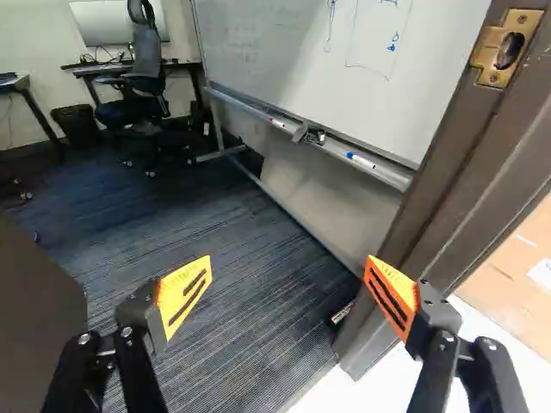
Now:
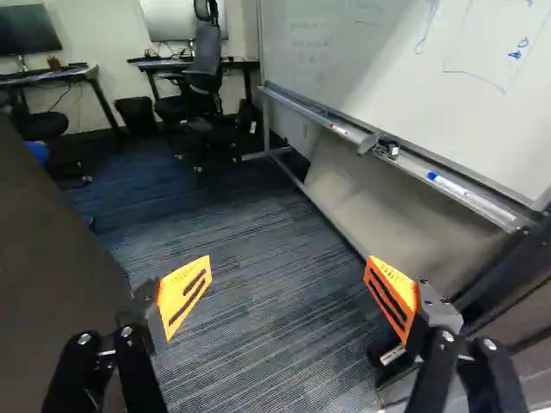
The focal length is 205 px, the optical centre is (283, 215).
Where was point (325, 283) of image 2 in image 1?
[284, 266]
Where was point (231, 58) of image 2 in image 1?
[175, 60]
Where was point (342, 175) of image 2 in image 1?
[291, 166]
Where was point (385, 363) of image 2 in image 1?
[336, 322]
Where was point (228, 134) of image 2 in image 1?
[180, 137]
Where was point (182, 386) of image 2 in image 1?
hidden
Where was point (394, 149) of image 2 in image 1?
[322, 136]
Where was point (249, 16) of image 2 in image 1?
[189, 18]
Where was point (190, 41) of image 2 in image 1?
[130, 44]
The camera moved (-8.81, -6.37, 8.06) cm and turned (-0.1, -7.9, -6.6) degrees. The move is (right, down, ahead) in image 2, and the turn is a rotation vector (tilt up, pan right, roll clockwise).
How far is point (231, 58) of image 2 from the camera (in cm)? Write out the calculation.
Same point in image 1: (175, 60)
Lens distortion: small
With the camera's turn undone = (175, 60) rotated by (0.1, 7.9, 6.6) degrees = (226, 59)
Disparity in x = 226 − 231 = -5 px, too small to triangulate
Depth by eye ≈ 236.7 cm
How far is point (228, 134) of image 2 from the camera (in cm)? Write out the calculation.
Same point in image 1: (180, 137)
Lens distortion: small
With the camera's turn undone = (180, 137) rotated by (0.1, 7.9, 6.6) degrees = (222, 132)
Disparity in x = 222 − 228 = -6 px, too small to triangulate
Depth by eye ≈ 258.7 cm
